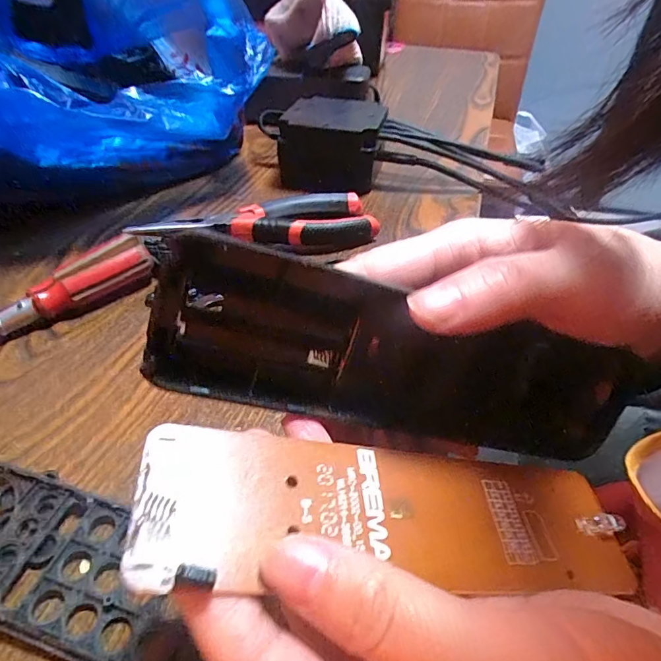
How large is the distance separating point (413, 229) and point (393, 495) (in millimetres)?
235

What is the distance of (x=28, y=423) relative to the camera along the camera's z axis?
19.4 cm

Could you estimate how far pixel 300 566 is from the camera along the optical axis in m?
0.095

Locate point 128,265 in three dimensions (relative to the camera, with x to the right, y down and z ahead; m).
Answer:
(-0.113, -0.036, 0.252)

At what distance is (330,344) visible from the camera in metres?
0.133

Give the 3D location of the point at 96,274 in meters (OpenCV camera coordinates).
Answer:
(-0.126, -0.030, 0.244)

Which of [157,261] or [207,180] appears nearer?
[157,261]

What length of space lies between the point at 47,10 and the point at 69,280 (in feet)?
1.038

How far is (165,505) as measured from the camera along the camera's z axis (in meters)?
0.101

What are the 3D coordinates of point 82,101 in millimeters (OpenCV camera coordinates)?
(-154, -142, 281)

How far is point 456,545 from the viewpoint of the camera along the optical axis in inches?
4.81

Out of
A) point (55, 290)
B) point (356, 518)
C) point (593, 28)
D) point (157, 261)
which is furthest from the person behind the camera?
point (593, 28)

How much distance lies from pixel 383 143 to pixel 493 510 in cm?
28.7

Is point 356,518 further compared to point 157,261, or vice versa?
point 157,261

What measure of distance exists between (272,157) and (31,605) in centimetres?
36.1

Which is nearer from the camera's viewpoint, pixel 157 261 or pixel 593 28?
pixel 157 261

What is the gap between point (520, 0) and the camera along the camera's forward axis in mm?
1013

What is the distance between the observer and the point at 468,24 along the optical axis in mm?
1026

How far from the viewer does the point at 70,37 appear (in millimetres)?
425

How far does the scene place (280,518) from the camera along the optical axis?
10.9 cm

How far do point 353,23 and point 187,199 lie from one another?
0.213 metres

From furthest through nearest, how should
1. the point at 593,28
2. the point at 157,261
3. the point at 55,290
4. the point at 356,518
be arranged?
the point at 593,28, the point at 157,261, the point at 55,290, the point at 356,518

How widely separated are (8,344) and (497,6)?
4.059ft
